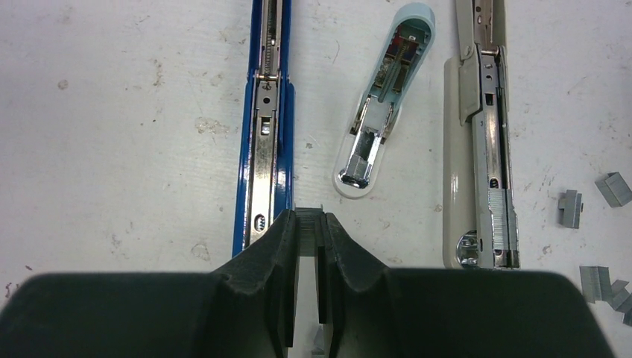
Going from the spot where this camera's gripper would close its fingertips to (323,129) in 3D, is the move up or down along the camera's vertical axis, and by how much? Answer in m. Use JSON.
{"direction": "up", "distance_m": 0.051}

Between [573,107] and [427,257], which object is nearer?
[427,257]

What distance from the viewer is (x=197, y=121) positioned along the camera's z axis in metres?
0.212

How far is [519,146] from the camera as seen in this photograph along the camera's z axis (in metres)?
0.223

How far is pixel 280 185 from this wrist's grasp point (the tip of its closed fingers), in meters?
0.044

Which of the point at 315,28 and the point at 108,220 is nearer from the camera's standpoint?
the point at 108,220

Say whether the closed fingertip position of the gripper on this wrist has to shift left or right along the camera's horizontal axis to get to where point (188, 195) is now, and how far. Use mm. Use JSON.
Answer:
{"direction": "left", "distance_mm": 77}

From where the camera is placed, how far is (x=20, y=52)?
8.34 inches

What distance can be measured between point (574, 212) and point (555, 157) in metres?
0.040

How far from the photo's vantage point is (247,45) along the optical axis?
0.222 meters

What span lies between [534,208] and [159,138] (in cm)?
25.4

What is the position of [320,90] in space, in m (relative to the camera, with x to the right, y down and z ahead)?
(0.004, -0.060, 0.220)

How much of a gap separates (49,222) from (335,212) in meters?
0.178

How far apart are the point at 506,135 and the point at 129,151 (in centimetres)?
23.6

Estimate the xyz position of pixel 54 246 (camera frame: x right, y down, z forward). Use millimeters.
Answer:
(-159, 42, 196)

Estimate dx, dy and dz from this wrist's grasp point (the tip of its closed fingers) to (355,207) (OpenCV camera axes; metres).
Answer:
(0.030, 0.001, 0.061)

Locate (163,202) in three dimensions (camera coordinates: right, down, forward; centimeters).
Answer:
(-9.5, 1.5, 20.4)

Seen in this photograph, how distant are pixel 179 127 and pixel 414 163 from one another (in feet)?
0.517

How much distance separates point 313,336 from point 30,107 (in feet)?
0.764

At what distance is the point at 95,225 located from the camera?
199 mm

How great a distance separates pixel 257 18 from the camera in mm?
198

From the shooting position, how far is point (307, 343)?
0.197 m

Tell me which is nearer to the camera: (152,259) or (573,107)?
(152,259)

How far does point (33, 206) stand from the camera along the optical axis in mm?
199

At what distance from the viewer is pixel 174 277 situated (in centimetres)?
3.3
